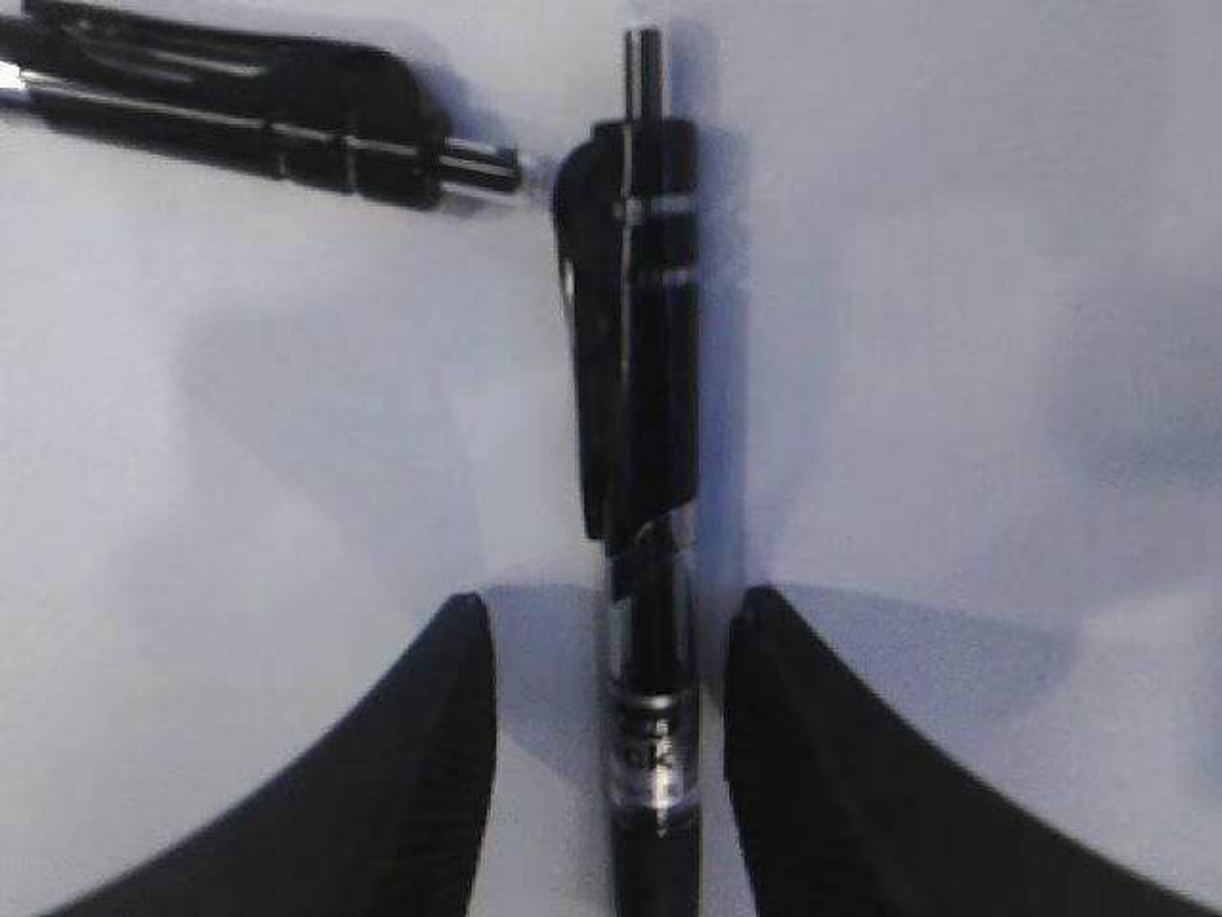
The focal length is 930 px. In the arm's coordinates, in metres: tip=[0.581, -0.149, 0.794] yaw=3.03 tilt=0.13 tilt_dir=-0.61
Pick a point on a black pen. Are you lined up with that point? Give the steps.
Black pen: at (640, 575)
Where the gripper would land: (606, 618)
Offset right in the picture ≈ 0.005 m
Offset up in the picture ≈ 0.010 m
Picture right, in the arm's axes = (cos(yaw), sin(yaw)) = (cos(3.03), sin(3.03)) = (-0.994, 0.111)
Picture up, in the arm's axes = (-sin(yaw), cos(yaw)) = (-0.111, -0.994)
Move = offset right * picture right + offset up * picture up = 0.005 * (-0.994, 0.111) + 0.010 * (-0.111, -0.994) = (-0.006, -0.009) m
Goal = tip + move = (0.581, -0.149) + (-0.006, -0.009) = (0.575, -0.158) m
Length of the move = sqrt((-0.006)^2 + (-0.009)^2) = 0.011 m
Lined up (within 0.02 m)? 0.011 < 0.02, so yes
